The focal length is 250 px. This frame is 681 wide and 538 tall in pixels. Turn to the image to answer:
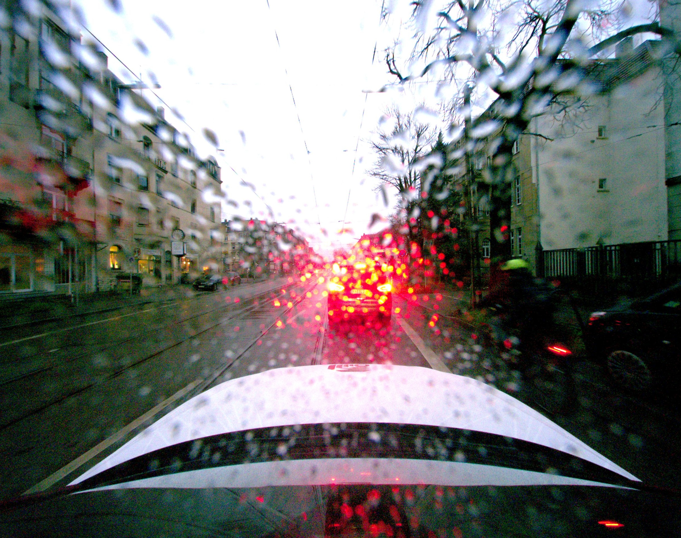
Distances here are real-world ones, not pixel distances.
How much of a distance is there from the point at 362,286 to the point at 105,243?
21.2m

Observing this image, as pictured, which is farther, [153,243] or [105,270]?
[153,243]

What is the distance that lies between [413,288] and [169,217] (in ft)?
87.1

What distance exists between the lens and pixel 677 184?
10.7m

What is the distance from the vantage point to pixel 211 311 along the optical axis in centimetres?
1011

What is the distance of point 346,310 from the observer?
6796 mm

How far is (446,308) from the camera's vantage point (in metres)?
9.77

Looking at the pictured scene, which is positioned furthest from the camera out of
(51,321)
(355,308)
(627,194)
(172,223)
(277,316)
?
(172,223)

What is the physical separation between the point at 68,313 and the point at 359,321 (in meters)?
12.2

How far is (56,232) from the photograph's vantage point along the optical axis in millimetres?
15252

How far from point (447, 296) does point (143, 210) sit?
26.0 metres

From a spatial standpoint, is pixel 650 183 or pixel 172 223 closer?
pixel 650 183

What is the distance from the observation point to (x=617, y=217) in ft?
60.3

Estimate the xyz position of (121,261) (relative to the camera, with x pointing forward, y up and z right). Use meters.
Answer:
(21.06, 0.49, -18.49)

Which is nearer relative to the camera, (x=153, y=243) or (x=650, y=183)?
(x=650, y=183)

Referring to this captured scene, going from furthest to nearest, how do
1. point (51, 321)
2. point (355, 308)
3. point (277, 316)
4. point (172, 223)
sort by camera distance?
point (172, 223), point (51, 321), point (277, 316), point (355, 308)

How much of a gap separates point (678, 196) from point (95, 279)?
33.4 metres

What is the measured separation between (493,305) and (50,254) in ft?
76.8

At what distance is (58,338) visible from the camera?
20.9 feet

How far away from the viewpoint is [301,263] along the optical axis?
1962 inches

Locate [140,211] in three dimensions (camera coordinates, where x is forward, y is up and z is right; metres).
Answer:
(22.55, 4.85, -18.10)

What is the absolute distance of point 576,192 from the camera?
18.6 meters

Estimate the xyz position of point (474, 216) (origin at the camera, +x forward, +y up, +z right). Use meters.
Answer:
(8.17, 1.63, 4.13)
